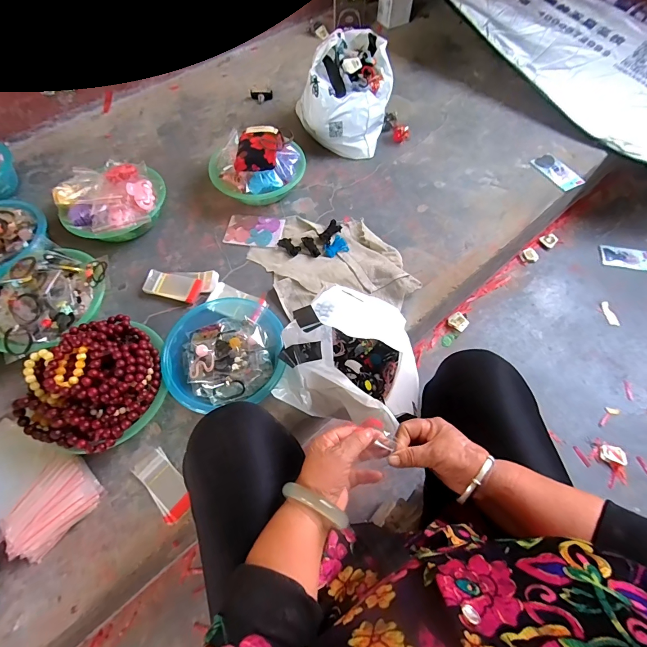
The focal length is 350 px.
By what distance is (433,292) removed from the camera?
81.3 centimetres

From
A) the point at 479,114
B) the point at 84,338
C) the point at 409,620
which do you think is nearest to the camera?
the point at 409,620

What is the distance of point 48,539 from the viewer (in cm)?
55.9

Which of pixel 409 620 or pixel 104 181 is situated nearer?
pixel 409 620

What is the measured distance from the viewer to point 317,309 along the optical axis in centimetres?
56.0

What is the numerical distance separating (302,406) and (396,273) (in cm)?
36.8

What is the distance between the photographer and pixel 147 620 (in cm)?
68.7

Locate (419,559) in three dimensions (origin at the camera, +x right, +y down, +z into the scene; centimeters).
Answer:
(7.9, 19.5, 29.1)

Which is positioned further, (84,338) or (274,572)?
(84,338)

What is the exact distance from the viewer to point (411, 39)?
4.594ft

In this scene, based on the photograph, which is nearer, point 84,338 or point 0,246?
point 84,338

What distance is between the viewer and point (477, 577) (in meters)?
0.246

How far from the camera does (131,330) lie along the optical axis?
0.660m

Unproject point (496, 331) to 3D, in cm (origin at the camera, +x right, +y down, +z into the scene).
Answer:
(47.6, 2.2, 96.8)

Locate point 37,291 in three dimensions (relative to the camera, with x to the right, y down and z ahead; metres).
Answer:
(-0.555, -0.062, 0.686)

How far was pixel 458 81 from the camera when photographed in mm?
1237

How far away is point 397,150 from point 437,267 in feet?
1.436

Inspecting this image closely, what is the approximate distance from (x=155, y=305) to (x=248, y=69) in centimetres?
101.9

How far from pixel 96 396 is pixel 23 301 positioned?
0.951 ft

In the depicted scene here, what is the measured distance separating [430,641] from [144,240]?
923 millimetres

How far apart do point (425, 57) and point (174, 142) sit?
1.033 metres

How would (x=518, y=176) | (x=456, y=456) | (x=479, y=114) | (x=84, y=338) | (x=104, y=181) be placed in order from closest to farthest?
(x=456, y=456) → (x=84, y=338) → (x=104, y=181) → (x=518, y=176) → (x=479, y=114)

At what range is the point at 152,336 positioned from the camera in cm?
67.8
